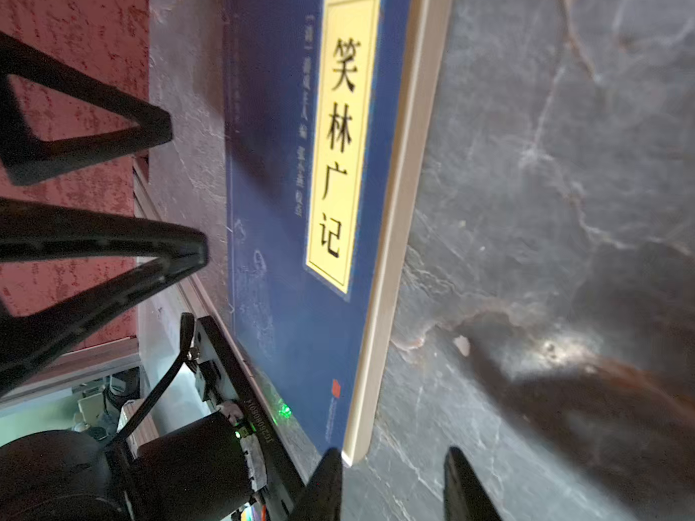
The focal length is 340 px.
distance from fingertips to the book seen at (334,54) - 0.125 m.
move to the yellow label seen at (351,10) in tool frame - 0.010 m left, 0.110 m up, 0.070 m forward.
